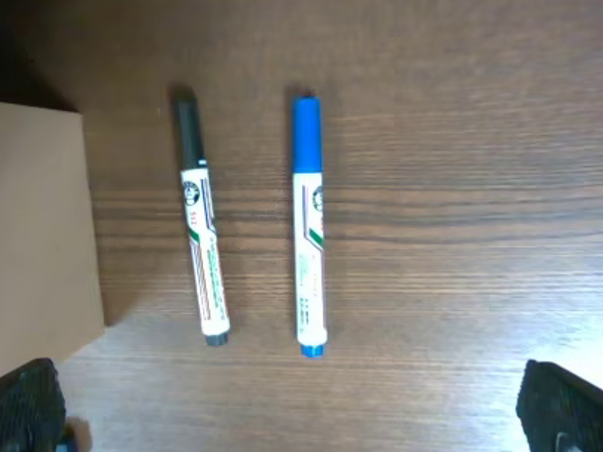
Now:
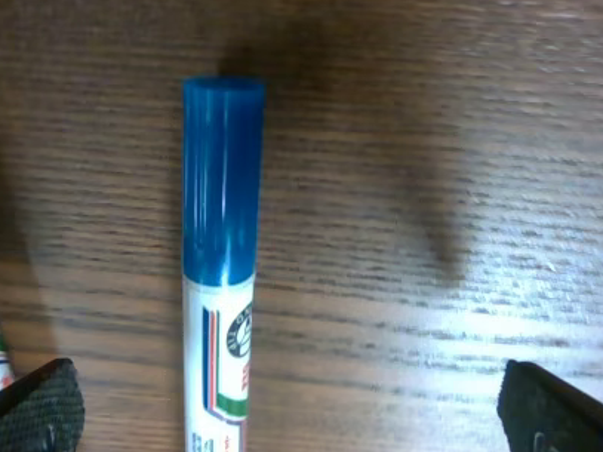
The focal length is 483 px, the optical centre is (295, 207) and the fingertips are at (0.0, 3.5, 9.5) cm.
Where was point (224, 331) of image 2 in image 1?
[311, 196]
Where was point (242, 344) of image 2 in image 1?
[318, 204]
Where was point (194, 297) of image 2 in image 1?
[298, 179]
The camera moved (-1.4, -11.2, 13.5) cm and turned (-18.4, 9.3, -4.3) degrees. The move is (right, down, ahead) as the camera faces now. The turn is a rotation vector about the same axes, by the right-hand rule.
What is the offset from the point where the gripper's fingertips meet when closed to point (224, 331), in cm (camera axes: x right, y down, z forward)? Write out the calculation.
Same point in image 1: (311, 196)
Lens distortion: small
With the camera's turn undone = (311, 196) rotated by (18.4, -9.3, 4.3) degrees = (237, 31)
Parallax in y = 31 - 331 = -300 px
Pixels from centre = 31 - 207 = -176 px
Depth = (focal length × move down - pixels from centre × move ahead) / parallax = (483 × (-11.2) - (-176) × 13.5) / (-300) = (-5409.6 - (-2376)) / (-300) = -3033.6 / (-300) = 10.1 cm
Right of the camera = (x - centre x) × depth / focal length = (224 - 295) × 10.1 / 483 = -1.5 cm
Down from the camera = (y - centre y) × depth / focal length = (331 - 207) × 10.1 / 483 = 2.6 cm
From the fingertips = (right, down, depth) - fingertips = (-1.5, 2.6, 10.1) - (0.0, 3.5, 9.5) = (-1.5, -0.9, 0.6) cm
Between the fingers? maybe
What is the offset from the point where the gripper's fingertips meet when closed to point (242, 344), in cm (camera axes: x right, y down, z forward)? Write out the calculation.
Same point in image 1: (318, 204)
Lens distortion: small
With the camera's turn undone = (318, 204) rotated by (18.4, -9.3, 4.3) degrees = (244, 41)
Parallax in y = 41 - 344 = -303 px
Pixels from centre = 41 - 207 = -166 px
Depth = (focal length × move down - pixels from centre × move ahead) / parallax = (483 × (-11.2) - (-166) × 13.5) / (-303) = (-5409.6 - (-2241)) / (-303) = -3168.6 / (-303) = 10.5 cm
Right of the camera = (x - centre x) × depth / focal length = (242 - 295) × 10.5 / 483 = -1.2 cm
Down from the camera = (y - centre y) × depth / focal length = (344 - 207) × 10.5 / 483 = 3.0 cm
From the fingertips = (right, down, depth) - fingertips = (-1.2, 3.0, 10.5) - (0.0, 3.5, 9.5) = (-1.2, -0.5, 1.0) cm
Between the fingers? maybe
